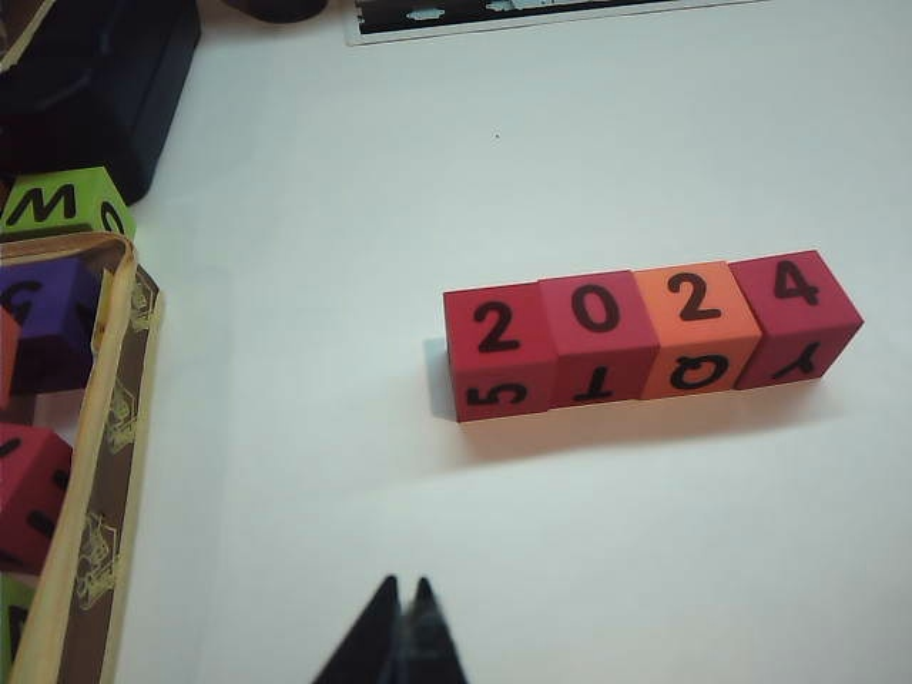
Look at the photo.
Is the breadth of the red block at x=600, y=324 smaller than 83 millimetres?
yes

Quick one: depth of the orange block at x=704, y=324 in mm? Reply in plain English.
Looks like 320 millimetres.

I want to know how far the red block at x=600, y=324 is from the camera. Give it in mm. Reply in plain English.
Depth: 321 millimetres.

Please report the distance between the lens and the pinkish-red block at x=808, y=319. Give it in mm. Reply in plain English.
Somewhere near 321 millimetres.

